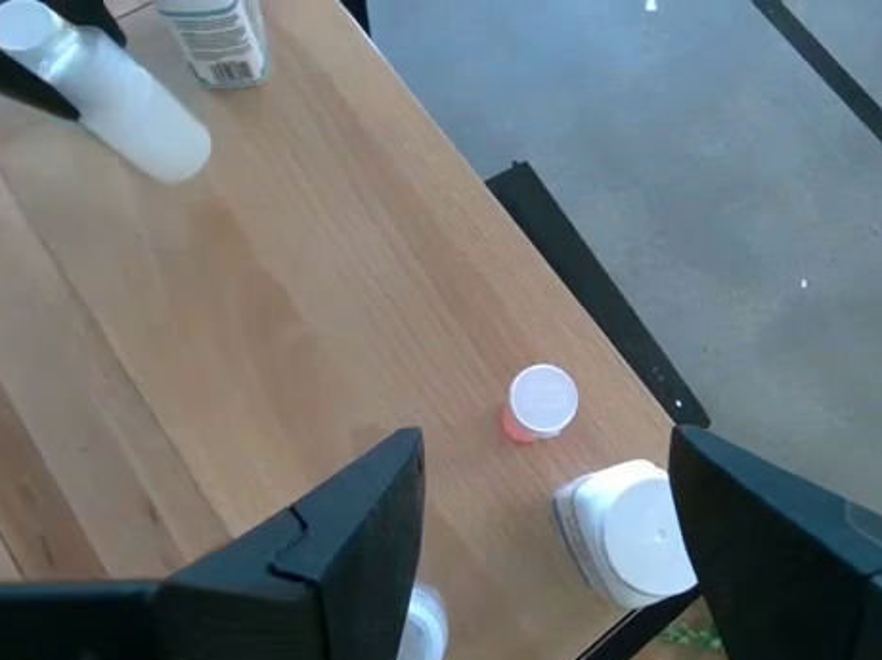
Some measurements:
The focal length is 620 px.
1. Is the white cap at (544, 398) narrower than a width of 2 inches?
yes
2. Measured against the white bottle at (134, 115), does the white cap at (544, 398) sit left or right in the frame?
right
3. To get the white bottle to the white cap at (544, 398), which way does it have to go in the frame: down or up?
down
